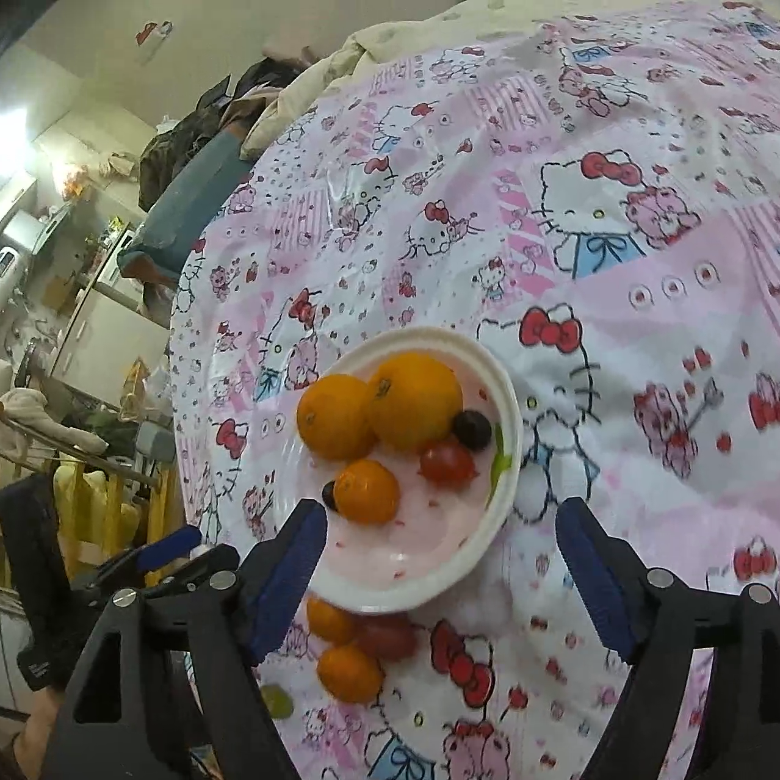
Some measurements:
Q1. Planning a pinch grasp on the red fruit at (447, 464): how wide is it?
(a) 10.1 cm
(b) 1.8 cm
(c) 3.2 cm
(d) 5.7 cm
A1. c

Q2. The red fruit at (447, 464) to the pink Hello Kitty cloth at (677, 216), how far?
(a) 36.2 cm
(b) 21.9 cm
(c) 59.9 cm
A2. b

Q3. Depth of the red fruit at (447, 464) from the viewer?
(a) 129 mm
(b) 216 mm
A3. b

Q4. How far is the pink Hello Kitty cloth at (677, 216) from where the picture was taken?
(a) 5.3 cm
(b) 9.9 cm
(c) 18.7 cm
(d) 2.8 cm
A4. c

